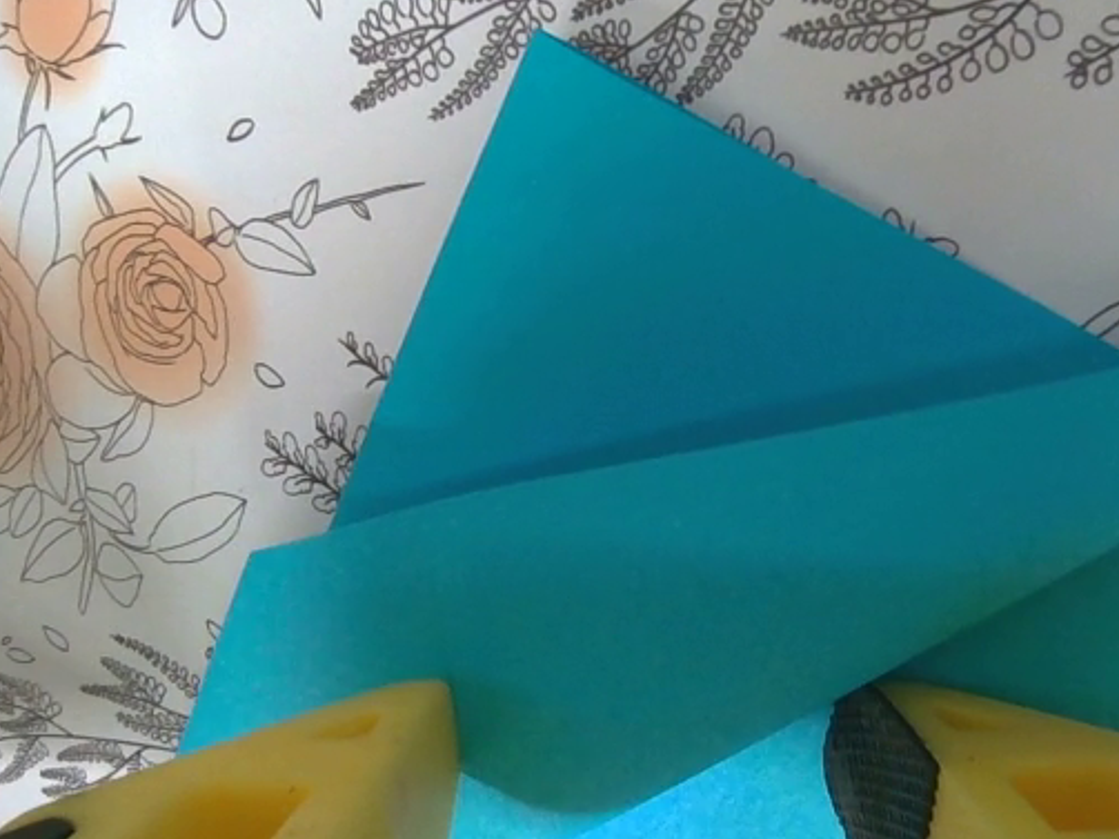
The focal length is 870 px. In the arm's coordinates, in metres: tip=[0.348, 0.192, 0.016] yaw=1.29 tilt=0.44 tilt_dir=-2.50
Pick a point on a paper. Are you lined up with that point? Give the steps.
Paper: pixel (626, 617)
Spot straight below the gripper: (660, 715)
Gap right in the image ≈ 0.000 m
Gap up in the image ≈ 0.017 m
Image right, in the arm's axes = (cos(yaw), sin(yaw)) = (cos(1.29), sin(1.29)) = (0.277, 0.961)
Image up, in the arm's axes = (-sin(yaw), cos(yaw)) = (-0.961, 0.277)
Move = gap right × image right + gap up × image up = 0.000 × (0.277, 0.961) + 0.017 × (-0.961, 0.277) = (-0.016, 0.005) m
Goal = tip + move = (0.348, 0.192) + (-0.016, 0.005) = (0.332, 0.197) m
Distance to move = √((-0.016)² + 0.005²) = 0.017 m
Lined up (within 0.02 m)? 0.017 < 0.02, so yes
